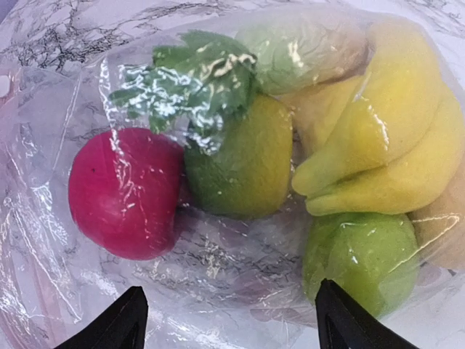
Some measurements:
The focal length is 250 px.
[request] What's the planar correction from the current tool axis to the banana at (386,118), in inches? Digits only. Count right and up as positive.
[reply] 2.1, 2.8
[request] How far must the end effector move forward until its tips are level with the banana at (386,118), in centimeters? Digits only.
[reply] 1.5
